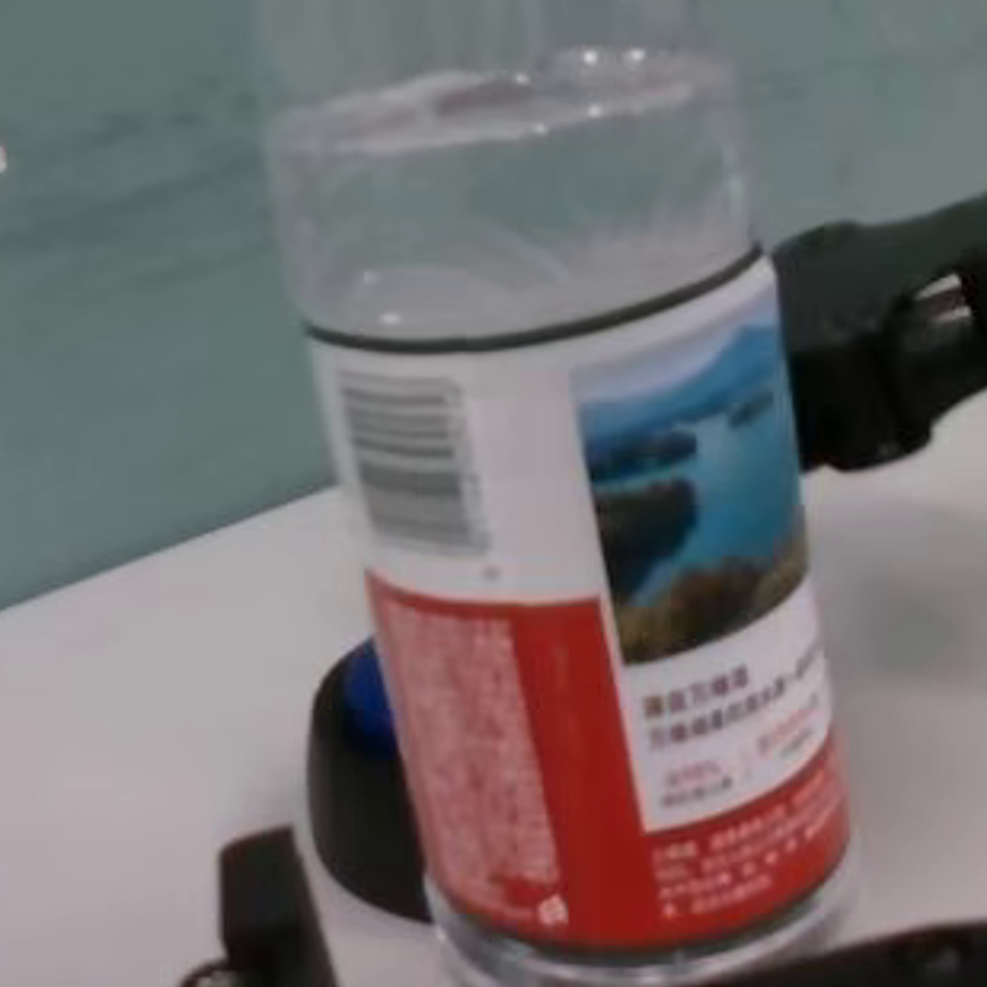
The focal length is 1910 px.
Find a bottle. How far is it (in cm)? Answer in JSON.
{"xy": [535, 289], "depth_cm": 23.8}
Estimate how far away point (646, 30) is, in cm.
24.1
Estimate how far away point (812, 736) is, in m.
0.269
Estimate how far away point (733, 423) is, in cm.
24.8
